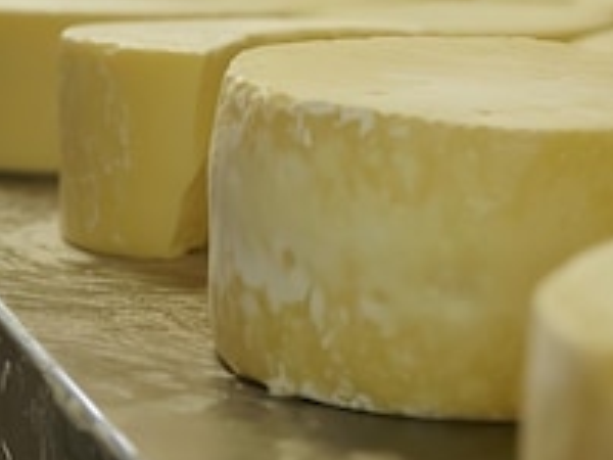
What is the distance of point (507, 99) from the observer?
0.70m

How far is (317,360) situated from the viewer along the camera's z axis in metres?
0.69

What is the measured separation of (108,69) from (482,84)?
25cm

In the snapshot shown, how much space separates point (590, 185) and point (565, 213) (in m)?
0.01

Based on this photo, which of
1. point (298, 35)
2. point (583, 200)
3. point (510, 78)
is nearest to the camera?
point (583, 200)

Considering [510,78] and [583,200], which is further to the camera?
[510,78]

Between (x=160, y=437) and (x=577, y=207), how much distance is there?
153 mm

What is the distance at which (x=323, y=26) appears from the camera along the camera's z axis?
1021 mm

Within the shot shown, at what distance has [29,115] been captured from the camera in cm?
119

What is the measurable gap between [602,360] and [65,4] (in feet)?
2.74

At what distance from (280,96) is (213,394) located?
0.11 meters

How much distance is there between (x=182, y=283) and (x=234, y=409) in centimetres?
20

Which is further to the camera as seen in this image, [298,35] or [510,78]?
[298,35]

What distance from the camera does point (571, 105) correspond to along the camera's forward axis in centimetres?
69

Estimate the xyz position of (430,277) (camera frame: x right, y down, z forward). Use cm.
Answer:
(4, 2, 66)

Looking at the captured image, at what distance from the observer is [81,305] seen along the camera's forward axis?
0.84m

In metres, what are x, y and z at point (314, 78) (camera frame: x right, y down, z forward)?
(0.00, -0.06, 0.74)

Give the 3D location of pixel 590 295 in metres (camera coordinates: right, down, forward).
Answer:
(0.07, 0.02, 0.47)

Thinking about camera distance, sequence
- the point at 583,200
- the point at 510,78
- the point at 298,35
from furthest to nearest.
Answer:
1. the point at 298,35
2. the point at 510,78
3. the point at 583,200

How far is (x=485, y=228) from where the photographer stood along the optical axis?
0.65 meters

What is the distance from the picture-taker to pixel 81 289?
872 millimetres

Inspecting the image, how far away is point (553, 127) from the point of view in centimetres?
65
